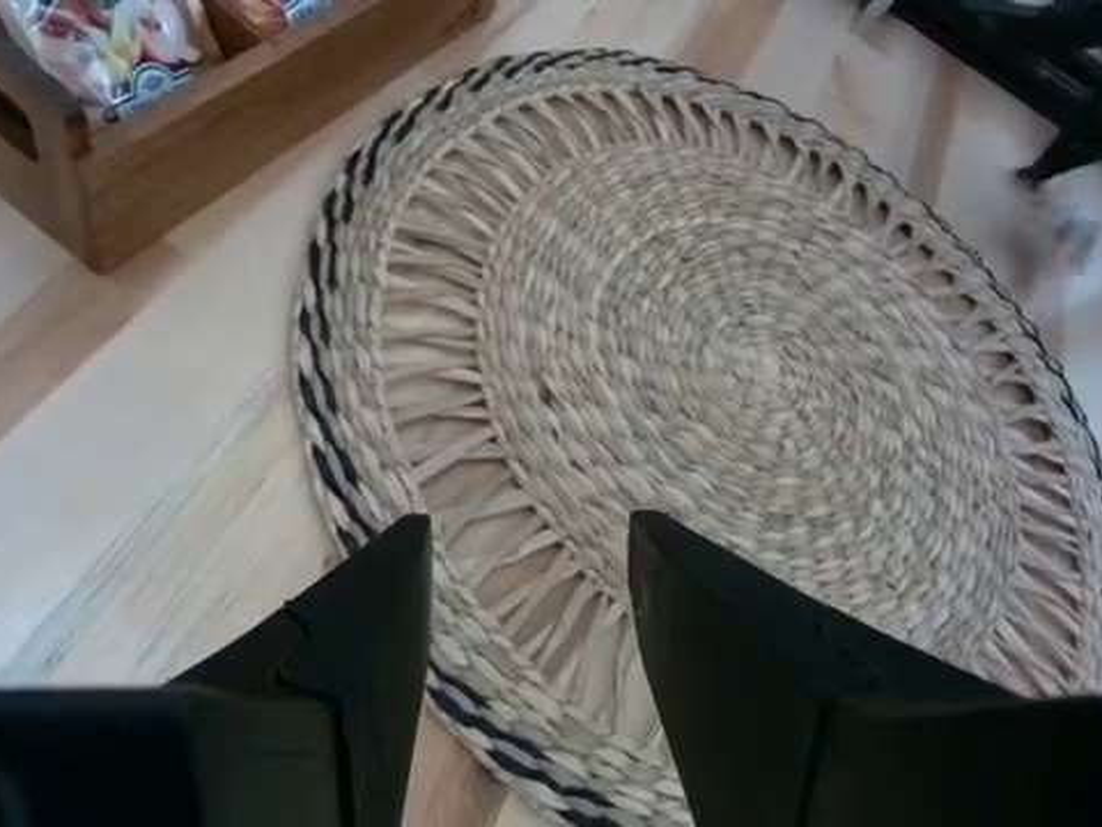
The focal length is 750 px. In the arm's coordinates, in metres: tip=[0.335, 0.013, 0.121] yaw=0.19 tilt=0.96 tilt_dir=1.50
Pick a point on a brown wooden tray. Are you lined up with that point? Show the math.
Brown wooden tray: pixel (104, 182)
Where the gripper would land if lowered vertically: (358, 708)
Error right in the image: about -0.093 m
Error up in the image: about 0.129 m
Image right, in the arm's axes = (cos(yaw), sin(yaw)) = (cos(0.19), sin(0.19)) = (0.982, 0.189)
Image up, in the arm's axes = (-sin(yaw), cos(yaw)) = (-0.189, 0.982)
Move = error right * image right + error up * image up = -0.093 * (0.982, 0.189) + 0.129 * (-0.189, 0.982) = (-0.116, 0.109) m
Target = tip + move = (0.335, 0.013) + (-0.116, 0.109) = (0.219, 0.122) m
Length of the move = sqrt((-0.116)^2 + 0.109^2) = 0.159 m
Lined up (within 0.02 m)? 0.159 >= 0.02, so no
